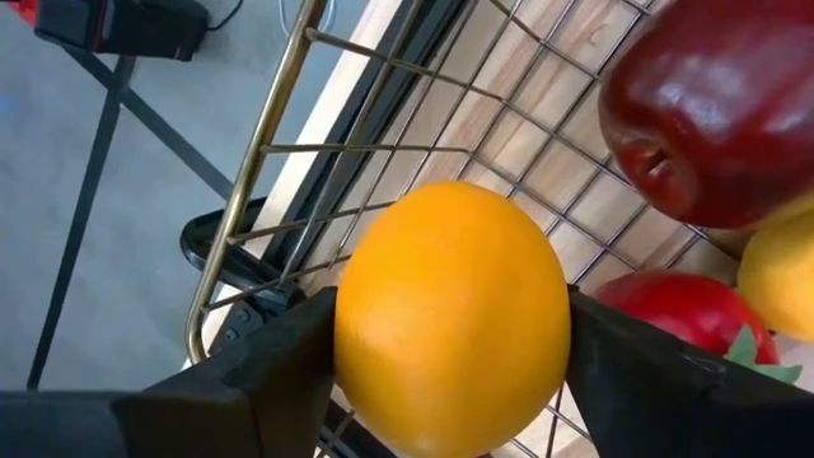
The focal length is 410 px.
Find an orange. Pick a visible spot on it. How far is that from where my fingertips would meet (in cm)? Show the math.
Where the fingertips would meet: at (448, 305), depth ~ 11.0 cm
Orange: at (452, 319), depth ~ 7.7 cm
Ahead = object depth - fingertip depth = 7.7 - 11.0 = -3.3 cm
Right of the fingertips ~ -0.2 cm
Down from the fingertips ~ -0.3 cm
Total distance = sqrt(ahead**2 + right**2 + down**2) = sqrt((-3.3)**2 + (-0.2)**2 + (-0.3)**2) = 3.3 cm
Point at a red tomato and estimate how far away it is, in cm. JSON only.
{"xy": [674, 312], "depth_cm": 14.3}
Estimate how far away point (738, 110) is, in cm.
10.4
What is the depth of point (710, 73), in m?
0.106
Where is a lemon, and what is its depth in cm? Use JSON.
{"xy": [779, 274], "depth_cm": 13.9}
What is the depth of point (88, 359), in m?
1.896
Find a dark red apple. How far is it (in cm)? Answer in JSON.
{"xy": [719, 102], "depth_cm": 10.5}
